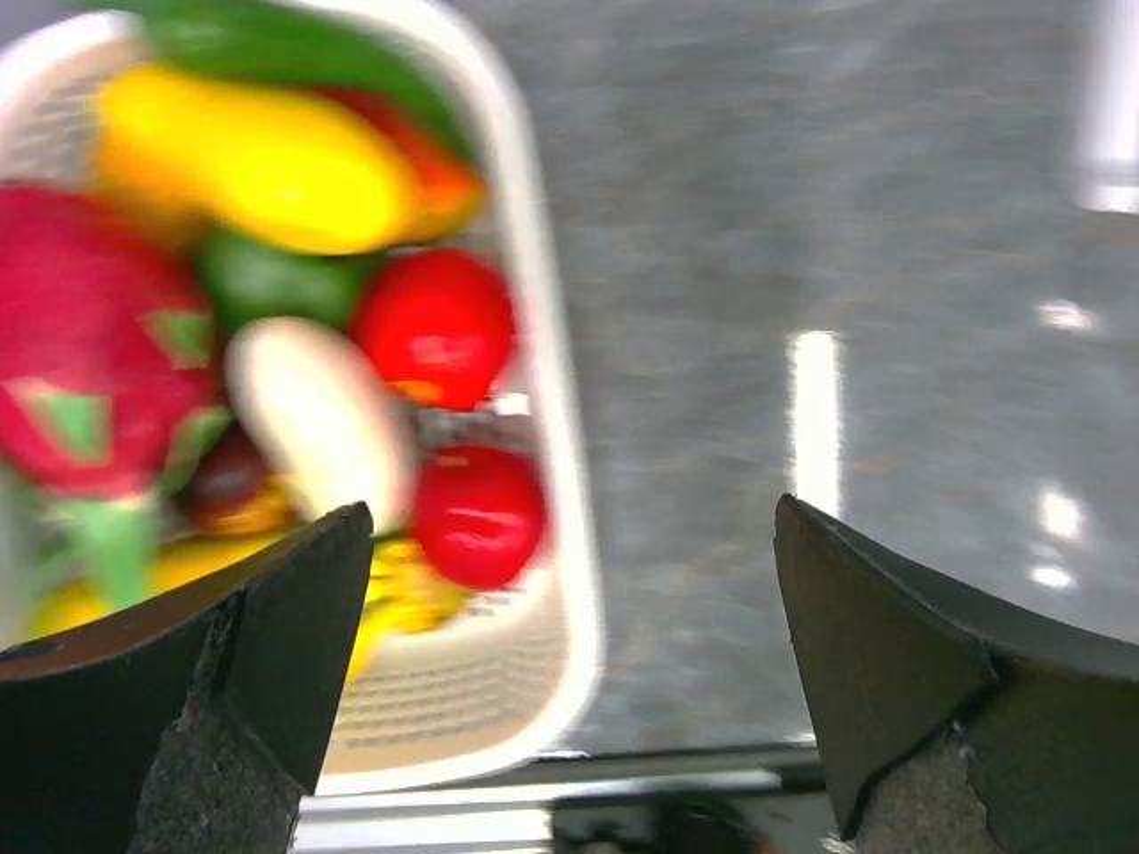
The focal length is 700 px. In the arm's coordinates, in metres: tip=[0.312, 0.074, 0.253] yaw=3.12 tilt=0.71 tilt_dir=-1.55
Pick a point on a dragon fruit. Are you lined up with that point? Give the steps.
Dragon fruit: pixel (113, 410)
Spot straight below the gripper: (594, 388)
Error right in the picture ≈ -0.177 m
Error up in the picture ≈ 0.008 m, ignoring height (the point only appears below the landing spot because of the viewpoint)
Picture right, in the arm's axes = (cos(yaw), sin(yaw)) = (cos(3.12), sin(3.12)) = (-1.000, 0.022)
Picture up, in the arm's axes = (-sin(yaw), cos(yaw)) = (-0.022, -1.000)
Move = error right × picture right + error up × picture up = -0.177 × (-1.000, 0.022) + 0.008 × (-0.022, -1.000) = (0.177, -0.012) m
Target = tip + move = (0.312, 0.074) + (0.177, -0.012) = (0.489, 0.062) m
Length of the move = √(0.177² + (-0.012)²) = 0.177 m
Lined up (within 0.02 m)? 0.177 ≥ 0.02, so no
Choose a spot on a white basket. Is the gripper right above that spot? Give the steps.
White basket: pixel (460, 701)
Spot straight below the gripper: (594, 388)
Error right in the picture ≈ -0.072 m
Error up in the picture ≈ -0.162 m
Picture right, in the arm's axes = (cos(yaw), sin(yaw)) = (cos(3.12), sin(3.12)) = (-1.000, 0.022)
Picture up, in the arm's axes = (-sin(yaw), cos(yaw)) = (-0.022, -1.000)
Move = error right × picture right + error up × picture up = -0.072 × (-1.000, 0.022) + (-0.162) × (-0.022, -1.000) = (0.076, 0.160) m
Target = tip + move = (0.312, 0.074) + (0.076, 0.160) = (0.388, 0.234) m
Length of the move = √(0.076² + 0.160²) = 0.177 m
Lined up (within 0.02 m)? 0.177 ≥ 0.02, so no
